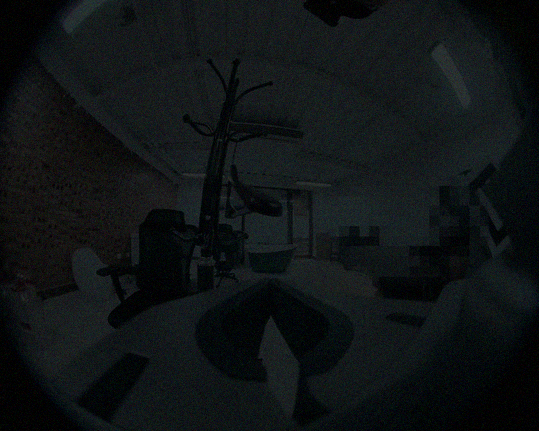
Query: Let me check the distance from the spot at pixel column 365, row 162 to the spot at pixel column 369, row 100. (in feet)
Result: Around 15.2 feet.
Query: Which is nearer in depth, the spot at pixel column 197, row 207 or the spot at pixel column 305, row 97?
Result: The spot at pixel column 305, row 97.
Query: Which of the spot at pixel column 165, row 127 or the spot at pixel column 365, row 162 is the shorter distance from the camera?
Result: The spot at pixel column 165, row 127.
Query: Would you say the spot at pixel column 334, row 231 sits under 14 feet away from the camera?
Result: No.
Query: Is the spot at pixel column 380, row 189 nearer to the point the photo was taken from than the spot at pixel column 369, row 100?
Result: No.
